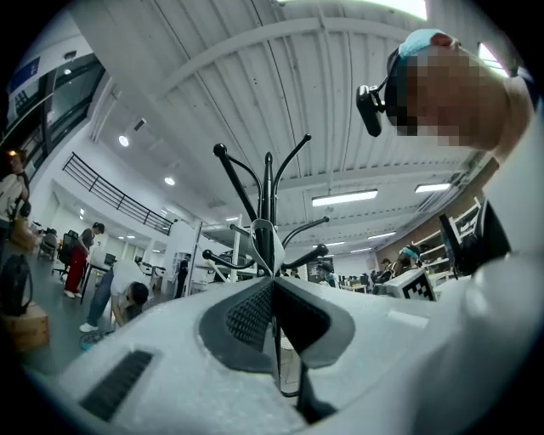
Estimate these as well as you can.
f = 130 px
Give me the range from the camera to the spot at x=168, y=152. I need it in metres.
Its depth is about 1.68 m.
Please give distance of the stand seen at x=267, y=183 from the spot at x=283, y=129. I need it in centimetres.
Roughly 144 cm.
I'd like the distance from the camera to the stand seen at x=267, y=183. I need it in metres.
Its depth is about 0.37 m.
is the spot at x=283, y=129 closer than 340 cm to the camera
yes
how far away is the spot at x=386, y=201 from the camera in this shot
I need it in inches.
I'd estimate 107 in.
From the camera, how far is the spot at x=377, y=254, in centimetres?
399 cm or so.
